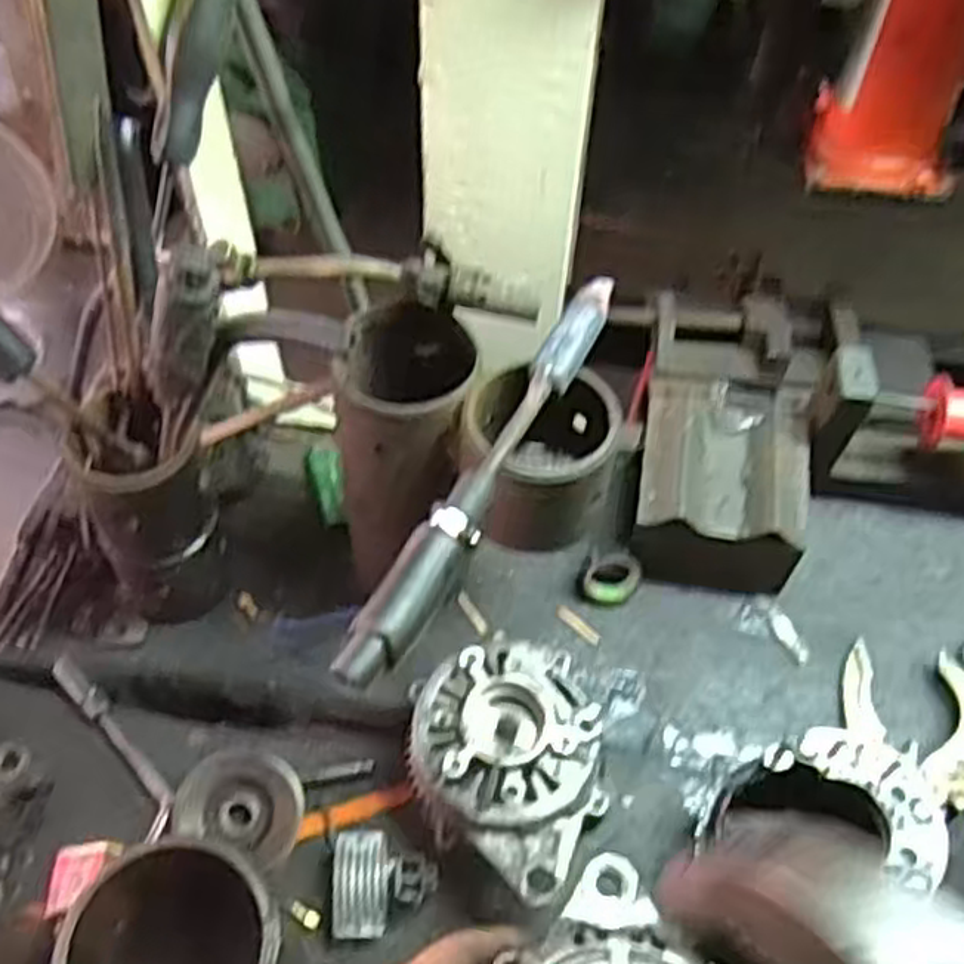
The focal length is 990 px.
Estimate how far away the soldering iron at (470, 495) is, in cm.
51.8
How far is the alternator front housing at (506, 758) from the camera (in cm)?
62.4
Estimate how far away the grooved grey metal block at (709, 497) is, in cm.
75.4
